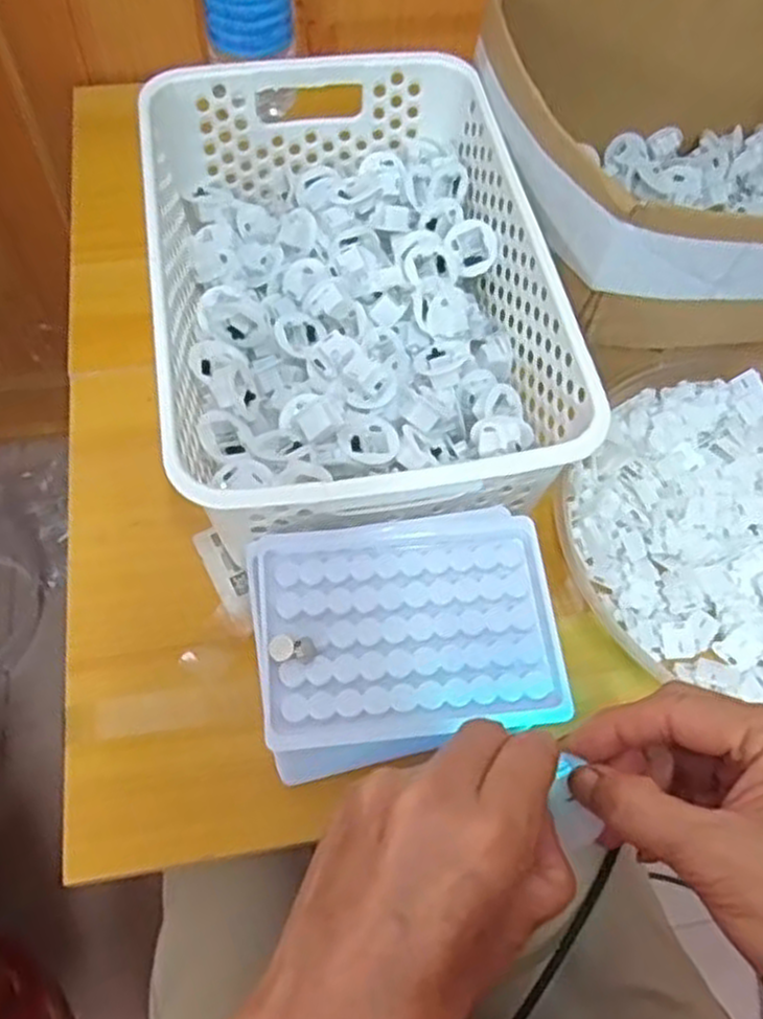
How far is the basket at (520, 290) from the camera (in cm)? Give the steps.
Opposite edges: (374, 55), (374, 523)
Actual span ≈ 27.3 cm
Span in pixels = 523 - 55 = 468 px
Focal length ≈ 810 px
Distance = focal length × actual span / span in pixels = 810 × 27.3 / 468 = 47.2 cm
